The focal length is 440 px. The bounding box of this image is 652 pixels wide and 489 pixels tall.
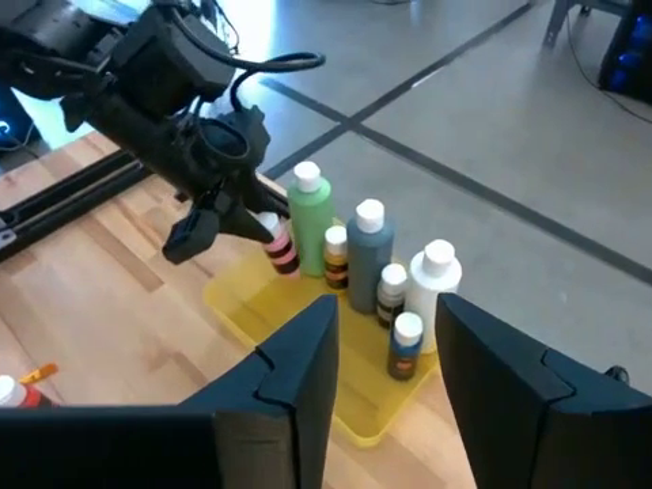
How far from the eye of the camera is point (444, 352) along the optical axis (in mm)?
96

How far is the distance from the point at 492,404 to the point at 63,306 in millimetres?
629

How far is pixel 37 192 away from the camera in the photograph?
2.327ft

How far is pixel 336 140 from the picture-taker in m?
2.142

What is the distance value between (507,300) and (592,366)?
1.075 ft

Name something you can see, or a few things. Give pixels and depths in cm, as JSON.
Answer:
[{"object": "bottle", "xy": [280, 249], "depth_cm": 50.9}]

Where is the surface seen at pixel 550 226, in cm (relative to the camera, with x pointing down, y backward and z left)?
(-7.4, -171.9, -90.5)

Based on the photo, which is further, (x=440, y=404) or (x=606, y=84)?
(x=606, y=84)

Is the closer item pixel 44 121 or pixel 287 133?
pixel 287 133

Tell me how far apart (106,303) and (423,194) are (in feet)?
4.905

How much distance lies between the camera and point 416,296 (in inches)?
16.89

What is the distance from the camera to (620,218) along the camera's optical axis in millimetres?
1723

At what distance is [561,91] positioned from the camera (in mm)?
2325

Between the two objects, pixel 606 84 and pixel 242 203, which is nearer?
pixel 242 203

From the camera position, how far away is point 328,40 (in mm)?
2811

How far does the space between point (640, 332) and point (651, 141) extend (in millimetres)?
1127

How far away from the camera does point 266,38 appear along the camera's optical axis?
2855 millimetres

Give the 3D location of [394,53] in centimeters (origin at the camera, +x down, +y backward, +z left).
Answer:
(-117.0, -267.4, -42.3)
